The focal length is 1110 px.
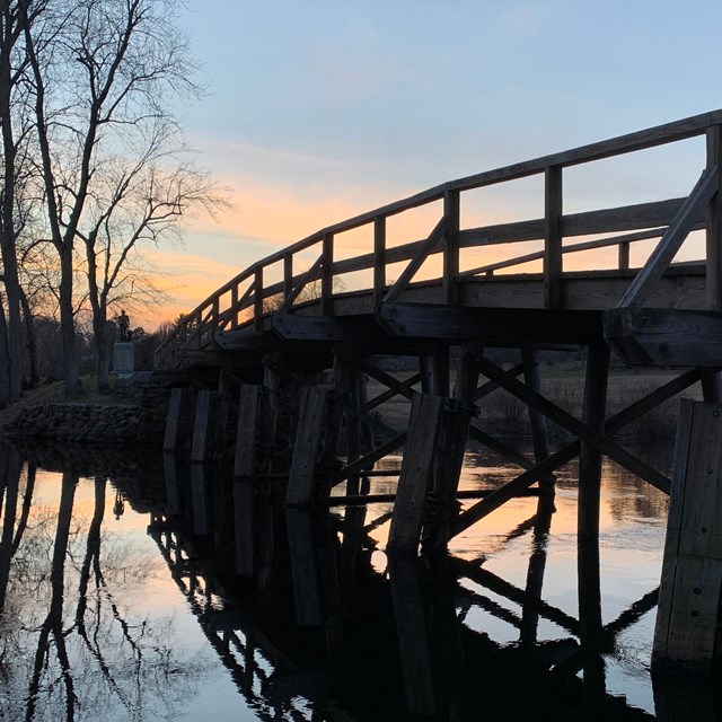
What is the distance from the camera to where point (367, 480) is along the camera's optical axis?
17938 millimetres

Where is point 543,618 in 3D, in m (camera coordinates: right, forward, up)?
(1.31, 7.94, -1.85)

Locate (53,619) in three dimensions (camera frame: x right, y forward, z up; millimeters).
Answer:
(-2117, 7617, -1783)

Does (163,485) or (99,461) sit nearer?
(163,485)

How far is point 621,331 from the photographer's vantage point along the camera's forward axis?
5973 mm

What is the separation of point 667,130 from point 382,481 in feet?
37.1

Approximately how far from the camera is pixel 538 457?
573 inches

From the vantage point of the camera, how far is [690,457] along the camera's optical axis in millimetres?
5988

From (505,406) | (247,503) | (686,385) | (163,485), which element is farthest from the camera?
(505,406)

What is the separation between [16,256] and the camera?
108 ft

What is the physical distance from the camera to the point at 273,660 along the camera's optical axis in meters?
6.75

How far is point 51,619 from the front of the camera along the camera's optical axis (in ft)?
25.0

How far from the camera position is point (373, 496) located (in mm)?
13711

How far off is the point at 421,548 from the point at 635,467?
2.14 m

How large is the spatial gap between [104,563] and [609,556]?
15.3ft

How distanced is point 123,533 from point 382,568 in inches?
144

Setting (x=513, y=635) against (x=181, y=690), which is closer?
(x=181, y=690)

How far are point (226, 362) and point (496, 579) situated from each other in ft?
33.6

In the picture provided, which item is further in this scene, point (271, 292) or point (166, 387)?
point (166, 387)

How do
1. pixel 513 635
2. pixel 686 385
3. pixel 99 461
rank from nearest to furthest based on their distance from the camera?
pixel 513 635
pixel 686 385
pixel 99 461

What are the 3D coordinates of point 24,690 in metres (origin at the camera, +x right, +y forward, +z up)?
(-1.77, 5.81, -1.73)

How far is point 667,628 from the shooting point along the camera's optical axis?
6.01 metres

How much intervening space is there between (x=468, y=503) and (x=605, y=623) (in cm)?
624
